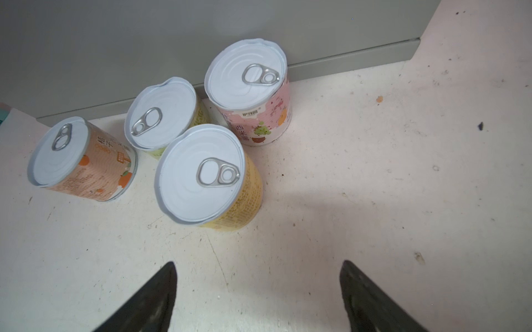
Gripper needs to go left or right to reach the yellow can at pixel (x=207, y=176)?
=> left
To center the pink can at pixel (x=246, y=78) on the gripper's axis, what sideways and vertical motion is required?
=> left 5 mm and up 78 mm
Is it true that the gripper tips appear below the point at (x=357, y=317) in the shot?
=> no
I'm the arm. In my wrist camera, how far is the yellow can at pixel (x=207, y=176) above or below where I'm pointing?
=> up 18 mm
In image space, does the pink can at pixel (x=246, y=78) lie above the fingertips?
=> yes
